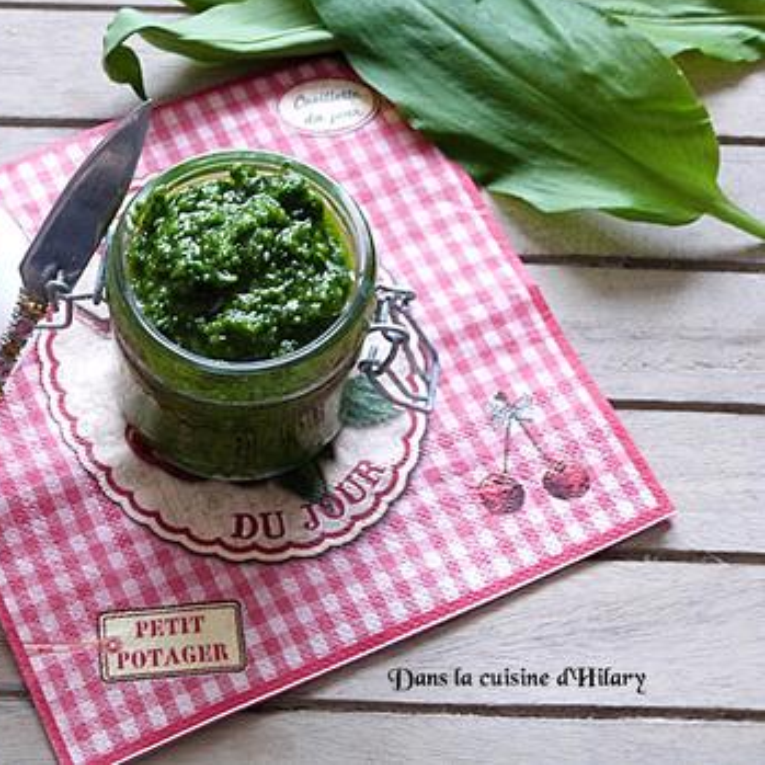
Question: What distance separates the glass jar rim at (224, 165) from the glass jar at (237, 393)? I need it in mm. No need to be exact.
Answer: about 70 mm

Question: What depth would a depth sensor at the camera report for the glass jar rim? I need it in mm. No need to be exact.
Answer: about 645 mm

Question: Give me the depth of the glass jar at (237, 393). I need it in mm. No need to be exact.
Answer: about 615 mm

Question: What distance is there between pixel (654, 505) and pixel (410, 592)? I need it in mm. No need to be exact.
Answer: about 77 mm

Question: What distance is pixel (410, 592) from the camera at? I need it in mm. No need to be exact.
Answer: about 656 mm

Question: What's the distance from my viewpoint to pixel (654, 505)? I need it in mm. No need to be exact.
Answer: about 669 mm

